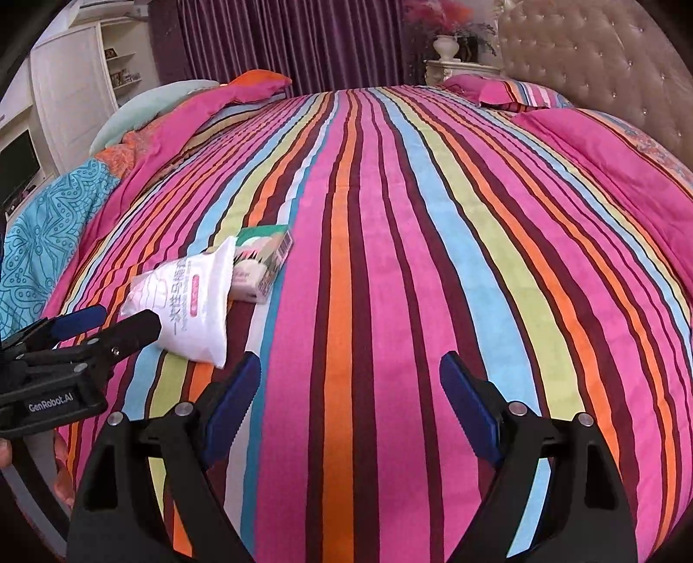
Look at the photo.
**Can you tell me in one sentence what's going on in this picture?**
A black robotic gripper is held over a bed with a colorful striped cover, where a white packet and a small box are lying.

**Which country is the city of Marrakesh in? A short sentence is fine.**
Marrakesh is in Morocco.

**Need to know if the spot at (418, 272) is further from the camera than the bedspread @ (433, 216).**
No

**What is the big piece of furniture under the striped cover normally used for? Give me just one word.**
Sleeping

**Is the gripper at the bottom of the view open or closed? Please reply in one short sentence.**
The gripper is open.

